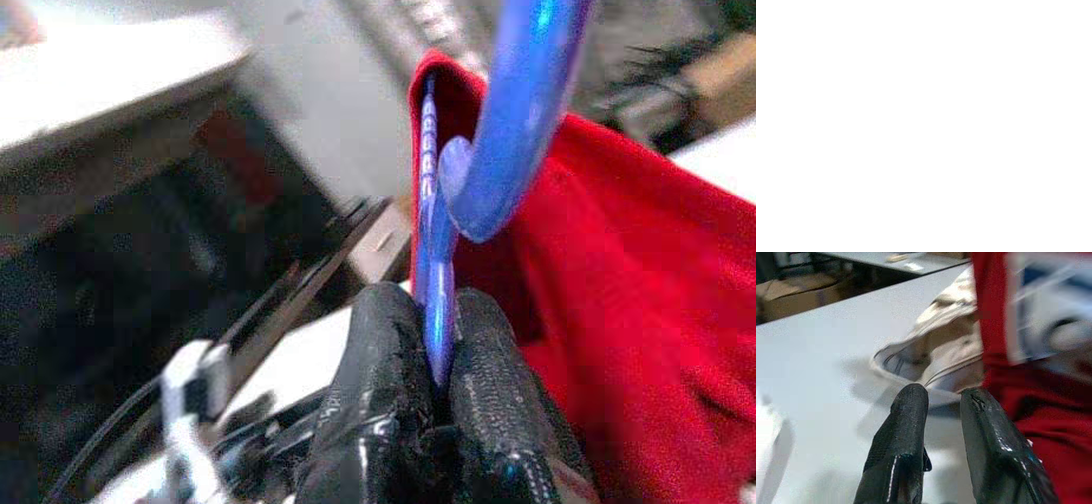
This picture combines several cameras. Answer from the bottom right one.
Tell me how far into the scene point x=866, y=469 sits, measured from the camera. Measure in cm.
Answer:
6.1 centimeters
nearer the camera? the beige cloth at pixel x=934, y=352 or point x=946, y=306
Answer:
the beige cloth at pixel x=934, y=352
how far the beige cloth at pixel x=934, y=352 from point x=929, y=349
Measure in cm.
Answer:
1.6 centimeters
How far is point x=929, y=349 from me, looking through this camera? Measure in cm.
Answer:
29.0 centimeters
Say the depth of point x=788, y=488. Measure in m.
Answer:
0.195 meters
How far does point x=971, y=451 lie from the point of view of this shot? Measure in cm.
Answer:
7.4 centimeters
